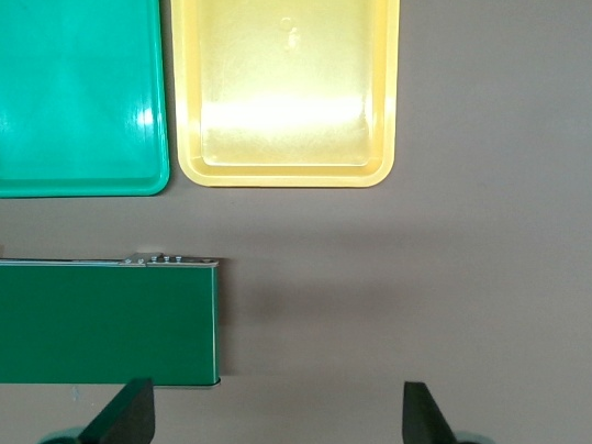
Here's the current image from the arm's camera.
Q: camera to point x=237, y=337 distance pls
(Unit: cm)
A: Approx. 58.2 cm.
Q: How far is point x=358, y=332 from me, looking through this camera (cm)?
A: Approx. 57.9 cm.
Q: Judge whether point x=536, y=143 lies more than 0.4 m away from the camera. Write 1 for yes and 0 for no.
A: 1
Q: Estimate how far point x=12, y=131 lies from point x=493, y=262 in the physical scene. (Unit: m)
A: Approx. 0.649 m.
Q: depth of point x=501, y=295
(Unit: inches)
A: Approx. 22.4 in.
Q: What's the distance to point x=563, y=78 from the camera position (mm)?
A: Approx. 532 mm.
